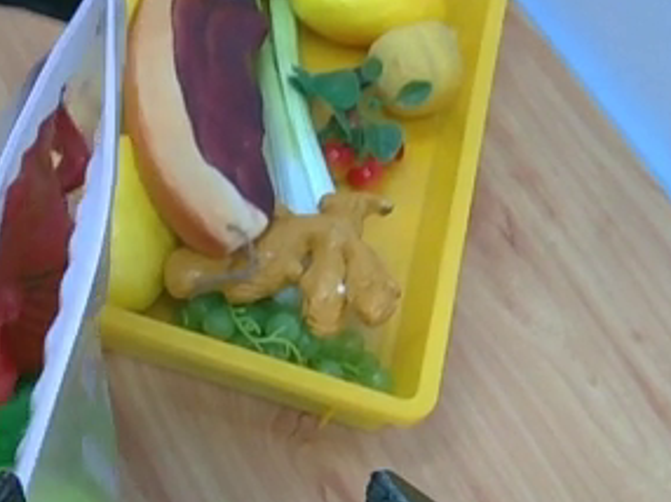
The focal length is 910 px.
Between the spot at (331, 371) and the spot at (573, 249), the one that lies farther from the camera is the spot at (573, 249).
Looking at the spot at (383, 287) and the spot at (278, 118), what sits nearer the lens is the spot at (383, 287).
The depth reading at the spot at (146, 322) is 47cm.
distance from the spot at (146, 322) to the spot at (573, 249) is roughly 32cm
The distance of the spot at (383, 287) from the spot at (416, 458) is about 11cm.
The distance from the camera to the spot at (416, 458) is 54cm.
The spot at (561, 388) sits 59cm from the camera.
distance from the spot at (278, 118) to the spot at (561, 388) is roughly 25cm
